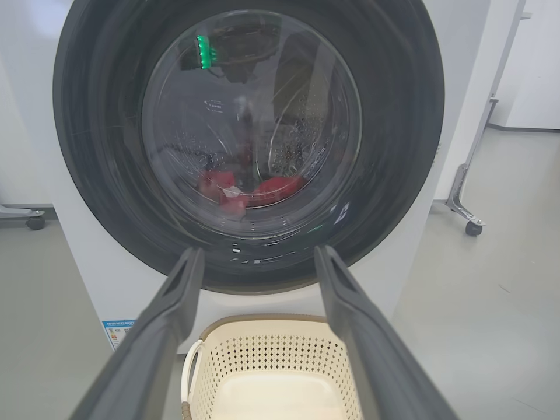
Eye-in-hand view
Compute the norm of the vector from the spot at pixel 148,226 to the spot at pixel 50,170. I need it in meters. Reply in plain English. As the crow flies, the spot at pixel 148,226 to the spot at pixel 50,170 is 0.153 meters.
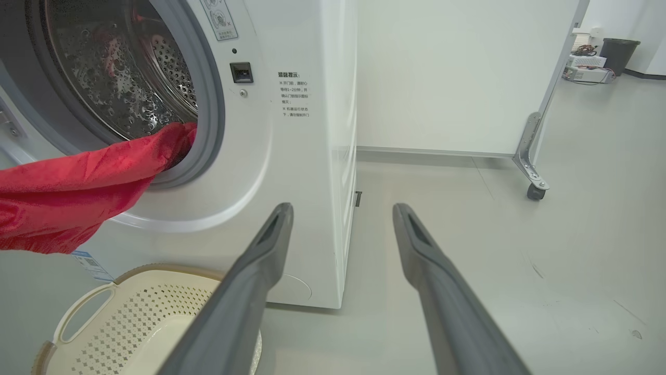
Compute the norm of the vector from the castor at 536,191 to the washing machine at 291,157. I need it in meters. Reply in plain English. As the crow flies, the castor at 536,191 to the washing machine at 291,157 is 0.831 meters.
